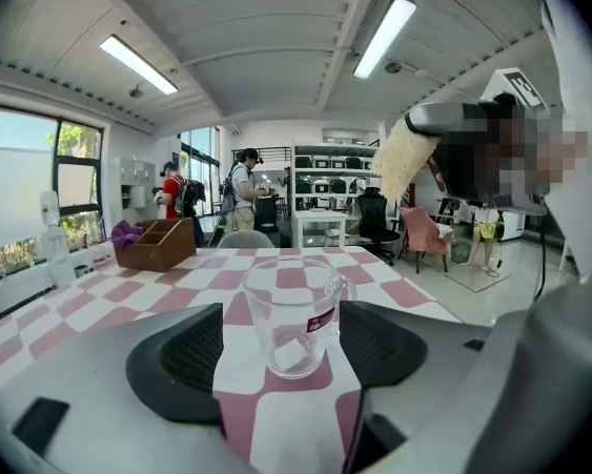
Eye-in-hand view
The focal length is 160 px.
depth check: the spot at pixel (135, 210) vs the cup at (297, 316), which is farther
Answer:
The more distant is the spot at pixel (135, 210).
Estimate depth: the spot at pixel (363, 97).
Answer:
About 2.2 m.
What's the depth of the spot at pixel (165, 114) in this frame?
Answer:
It's 2.1 m away.
Find the distance between the spot at pixel (206, 281) and the camera.
Answer:
Somewhere near 0.3 m.
Which is nearest the camera out of the spot at pixel (223, 103) and the spot at pixel (412, 167)?
Answer:
the spot at pixel (412, 167)
Calculate the distance from the cup at (297, 316) to the spot at pixel (135, 210).
Answer:
Around 3.4 m.
Along the viewing direction, how far away is the spot at pixel (154, 119)?
Answer:
Approximately 2.1 m.
